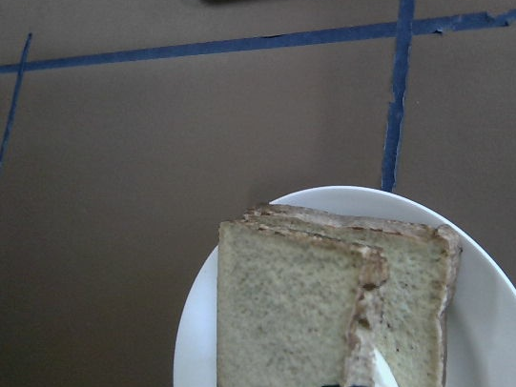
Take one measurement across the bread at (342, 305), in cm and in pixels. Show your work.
Actual size ≈ 11.0 cm
Opposite edges: (218, 305), (447, 305)
Size in pixels = 447 − 218 = 229 px
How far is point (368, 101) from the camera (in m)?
0.274
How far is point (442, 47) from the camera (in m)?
0.260
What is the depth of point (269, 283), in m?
0.202
